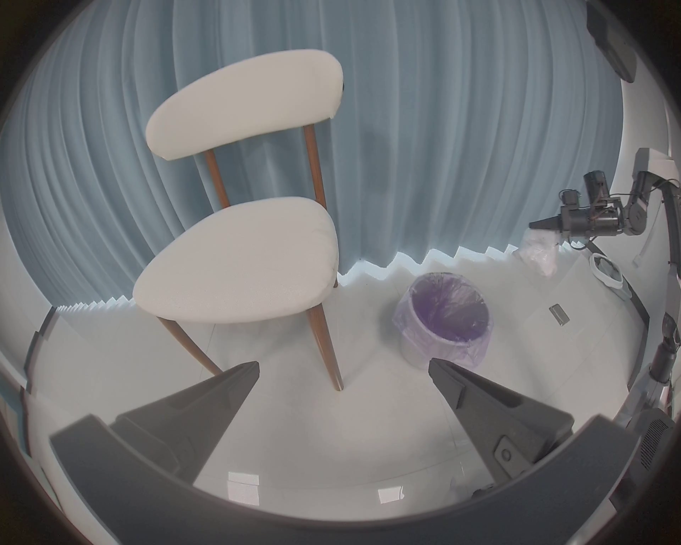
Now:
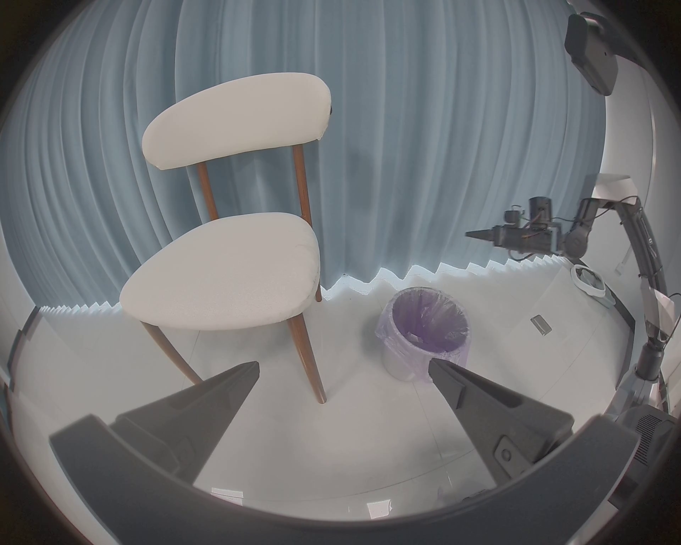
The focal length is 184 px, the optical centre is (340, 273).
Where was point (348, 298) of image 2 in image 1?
[365, 284]
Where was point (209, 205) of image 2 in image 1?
[220, 193]
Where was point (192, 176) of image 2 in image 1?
[200, 164]
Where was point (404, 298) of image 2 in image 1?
[424, 285]
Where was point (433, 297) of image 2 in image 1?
[453, 284]
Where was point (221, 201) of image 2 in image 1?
[232, 188]
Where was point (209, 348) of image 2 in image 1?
[226, 337]
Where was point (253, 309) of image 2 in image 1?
[270, 300]
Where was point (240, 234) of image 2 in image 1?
[253, 220]
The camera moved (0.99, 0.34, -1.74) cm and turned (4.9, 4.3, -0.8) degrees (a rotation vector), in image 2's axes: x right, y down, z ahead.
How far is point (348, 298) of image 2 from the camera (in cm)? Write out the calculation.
Same point in image 1: (365, 284)
Lens distortion: small
Corrected for the turn = (365, 284) rotated by (-4.9, -4.3, 0.8) degrees = (351, 300)
Disparity in x = 351 - 348 = 3 px, too small to triangulate
Depth by eye: about 83.8 cm
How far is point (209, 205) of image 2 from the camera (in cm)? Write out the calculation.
Same point in image 1: (220, 193)
Lens distortion: too large to triangulate
Depth by eye: about 49.3 cm
